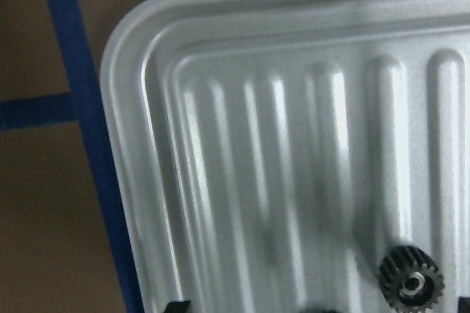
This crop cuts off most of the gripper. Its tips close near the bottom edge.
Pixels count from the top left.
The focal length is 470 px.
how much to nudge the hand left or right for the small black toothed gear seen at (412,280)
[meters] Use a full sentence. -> Measured sideways from the fingers, the position of the small black toothed gear seen at (412,280) is 0.033 m right.
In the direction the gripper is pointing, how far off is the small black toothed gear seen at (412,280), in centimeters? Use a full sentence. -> Along the gripper's pointing direction, the small black toothed gear seen at (412,280) lies ahead of the fingertips by 0.8 cm.
